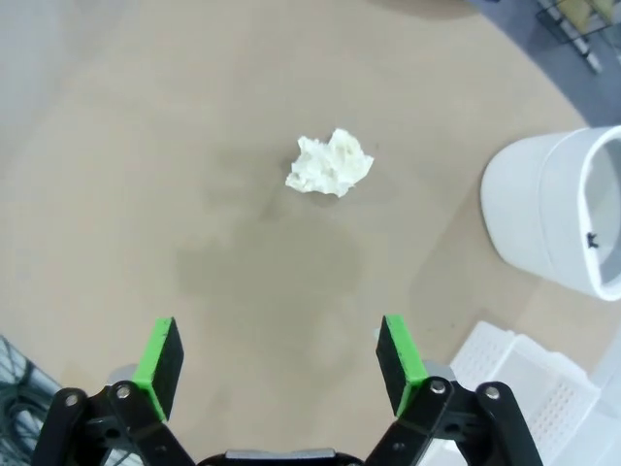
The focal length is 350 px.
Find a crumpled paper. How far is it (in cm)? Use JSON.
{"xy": [330, 163], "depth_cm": 28.0}
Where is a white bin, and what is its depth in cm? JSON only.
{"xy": [544, 222], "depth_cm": 23.0}
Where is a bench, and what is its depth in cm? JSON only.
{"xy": [127, 127], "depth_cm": 27.6}
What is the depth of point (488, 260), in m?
0.33
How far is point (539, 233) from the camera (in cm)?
24.2
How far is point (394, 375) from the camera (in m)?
0.12
